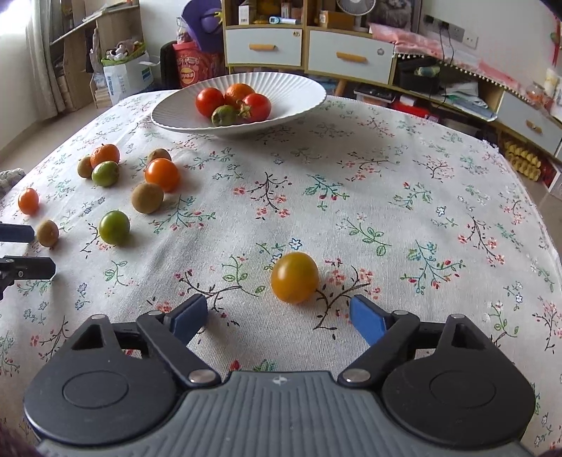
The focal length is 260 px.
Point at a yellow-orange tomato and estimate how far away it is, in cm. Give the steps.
Location: (295, 278)
Edges: (276, 296), (312, 259)
Apparent size = sqrt((312 - 276)^2 + (296 - 259)^2) = 52 px
Actual size: about 3.0 cm
Distance from the camera = focal length * actual size / apparent size = 260 * 3.0 / 52 = 15.0 cm
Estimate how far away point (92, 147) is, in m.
0.305
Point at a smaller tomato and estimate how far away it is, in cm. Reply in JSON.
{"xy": [209, 99], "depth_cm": 27.8}
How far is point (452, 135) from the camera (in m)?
0.324
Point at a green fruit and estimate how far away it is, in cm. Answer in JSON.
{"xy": [114, 227], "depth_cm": 17.2}
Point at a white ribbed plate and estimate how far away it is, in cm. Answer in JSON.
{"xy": [291, 94], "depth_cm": 30.9}
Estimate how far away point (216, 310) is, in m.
0.153
